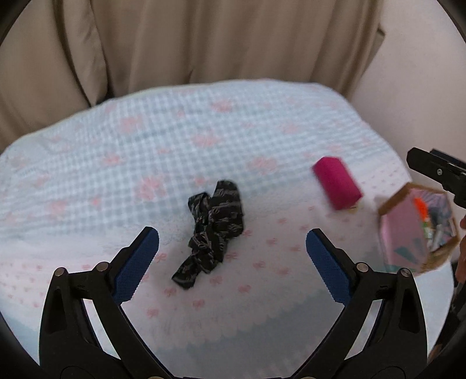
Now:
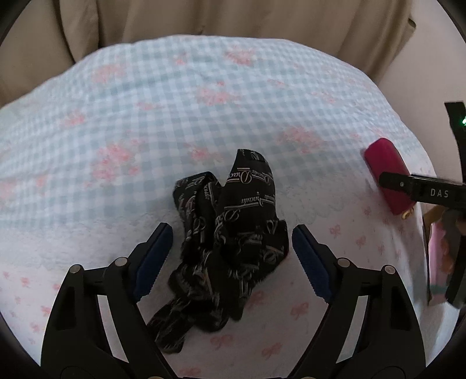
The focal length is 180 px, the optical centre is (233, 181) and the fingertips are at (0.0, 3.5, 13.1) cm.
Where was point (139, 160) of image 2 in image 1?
[165, 187]
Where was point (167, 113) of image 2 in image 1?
[177, 156]
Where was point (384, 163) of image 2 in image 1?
[327, 176]
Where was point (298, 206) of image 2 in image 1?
[256, 208]
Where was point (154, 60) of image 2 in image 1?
[162, 114]
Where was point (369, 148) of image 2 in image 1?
[315, 165]
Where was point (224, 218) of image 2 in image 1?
[212, 212]
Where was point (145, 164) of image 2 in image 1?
[169, 189]
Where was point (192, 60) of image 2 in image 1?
[188, 112]
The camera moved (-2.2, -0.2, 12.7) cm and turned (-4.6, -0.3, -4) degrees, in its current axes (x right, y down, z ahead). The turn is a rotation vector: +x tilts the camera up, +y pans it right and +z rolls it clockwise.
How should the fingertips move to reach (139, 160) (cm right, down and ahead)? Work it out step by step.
Match in image 1: (165, 187)
Lens distortion: too large to triangulate
Estimated depth ≈ 14.2 cm
Right of the camera ≈ -8.3 cm
Down from the camera ≈ -1.8 cm
From the fingertips = (right, down, depth) − fingertips = (-8.3, -1.8, 14.2) − (0.0, 3.5, 13.1) = (-8.3, -5.3, 1.1) cm
Is that point where the fingertips would close? no
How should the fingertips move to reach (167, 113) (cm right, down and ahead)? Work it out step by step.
Match in image 1: (177, 156)
Lens distortion: too large to triangulate
Estimated depth ≈ 17.4 cm
Right of the camera ≈ -7.0 cm
Down from the camera ≈ -7.2 cm
From the fingertips = (right, down, depth) − fingertips = (-7.0, -7.2, 17.4) − (0.0, 3.5, 13.1) = (-7.0, -10.7, 4.3) cm
Is that point where the fingertips would close? no
